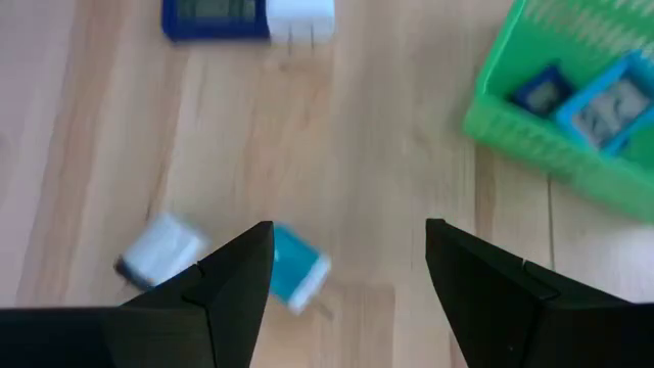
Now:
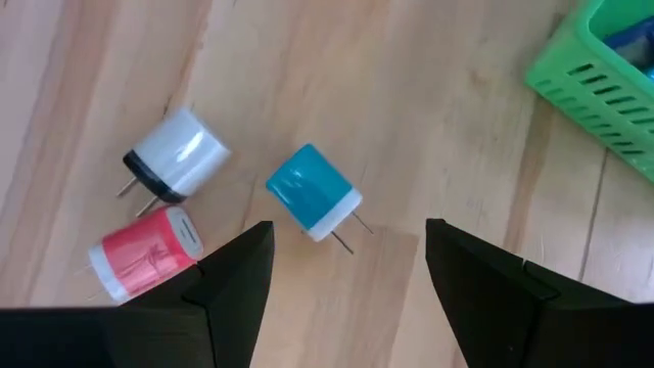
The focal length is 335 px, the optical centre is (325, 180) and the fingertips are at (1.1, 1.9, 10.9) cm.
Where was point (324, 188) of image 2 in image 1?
[295, 258]
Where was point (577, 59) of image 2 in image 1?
[490, 113]
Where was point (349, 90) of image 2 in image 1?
[309, 167]
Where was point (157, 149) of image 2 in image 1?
[144, 252]
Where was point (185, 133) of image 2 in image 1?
[167, 234]
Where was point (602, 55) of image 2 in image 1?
[504, 109]
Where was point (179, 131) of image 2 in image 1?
[160, 233]
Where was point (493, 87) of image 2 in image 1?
[435, 143]
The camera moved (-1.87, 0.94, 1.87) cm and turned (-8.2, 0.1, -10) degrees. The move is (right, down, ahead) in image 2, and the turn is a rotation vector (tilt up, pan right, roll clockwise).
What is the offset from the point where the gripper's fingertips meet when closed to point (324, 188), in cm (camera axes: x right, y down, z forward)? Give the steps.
In image 1: (295, 258)
Lens distortion: small
With the camera's turn undone = (295, 258) rotated by (8.2, -0.1, 10) degrees = (286, 203)
Parallax in x = 286 − 324 = -38 px
Pixels from centre = 286 − 325 = -39 px
Depth = (focal length × move right − pixels from centre × move ahead) ÷ parallax = (335 × (-1.87) − (-39) × 1.87) ÷ (-38) = (-626.45 − (-72.93)) ÷ (-38) = -553.52 ÷ (-38) = 14.6 cm
Right of the camera = (x − centre x) × depth ÷ focal length = (324 − 325) × 14.6 ÷ 335 = 0.0 cm
Down from the camera = (y − centre y) × depth ÷ focal length = (188 − 180) × 14.6 ÷ 335 = 0.3 cm
Offset = (right, down, depth) − fingertips = (0.0, 0.3, 14.6) − (1.1, 1.9, 10.9) = (-1.1, -1.6, 3.7) cm
Between the fingers? no
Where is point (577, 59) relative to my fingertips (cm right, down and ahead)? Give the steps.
In image 1: (490, 113)
Lens distortion: small
With the camera's turn undone = (490, 113) rotated by (8.2, -0.1, 10) degrees = (508, 93)
Parallax in x = 508 − 577 = -69 px
Pixels from centre = 508 − 325 = 183 px
Depth = (focal length × move right − pixels from centre × move ahead) ÷ parallax = (335 × (-1.87) − 183 × 1.87) ÷ (-69) = (-626.45 − 342.21) ÷ (-69) = -968.66 ÷ (-69) = 14.0 cm
Right of the camera ≈ 10.7 cm
Down from the camera ≈ -5.1 cm
Offset = (right, down, depth) − fingertips = (10.7, -5.1, 14.0) − (1.1, 1.9, 10.9) = (9.6, -7.0, 3.1) cm
Between the fingers? no
